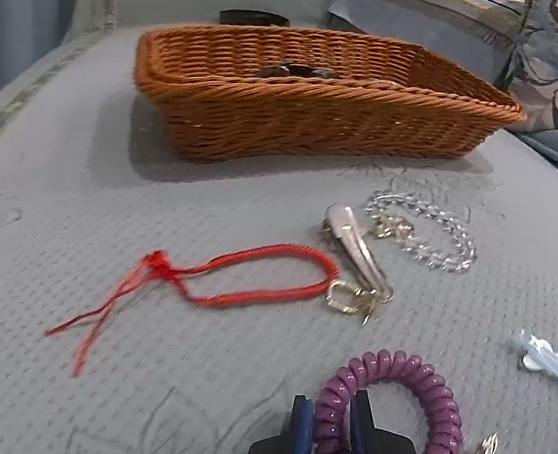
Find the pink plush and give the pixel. Not in frame
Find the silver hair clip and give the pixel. column 359, row 251
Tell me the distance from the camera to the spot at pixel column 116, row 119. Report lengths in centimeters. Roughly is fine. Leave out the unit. 31
